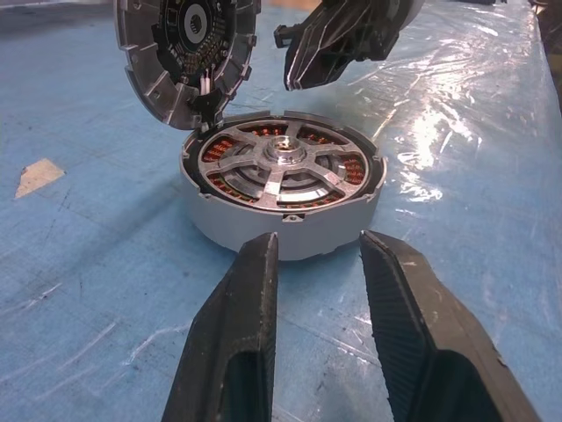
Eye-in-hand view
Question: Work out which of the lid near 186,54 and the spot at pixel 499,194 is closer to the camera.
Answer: The lid near 186,54.

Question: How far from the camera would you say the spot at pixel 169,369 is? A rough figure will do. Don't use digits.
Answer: Five inches.

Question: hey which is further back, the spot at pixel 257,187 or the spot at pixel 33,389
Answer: The spot at pixel 257,187.

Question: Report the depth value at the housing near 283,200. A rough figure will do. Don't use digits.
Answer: Six inches.

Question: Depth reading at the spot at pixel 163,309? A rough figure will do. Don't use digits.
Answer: Five inches.

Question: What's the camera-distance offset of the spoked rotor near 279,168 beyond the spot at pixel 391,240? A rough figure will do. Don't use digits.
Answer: Three inches.

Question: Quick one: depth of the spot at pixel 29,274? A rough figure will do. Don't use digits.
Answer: Six inches.

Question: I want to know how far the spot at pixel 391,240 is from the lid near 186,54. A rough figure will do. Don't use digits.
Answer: Five inches.

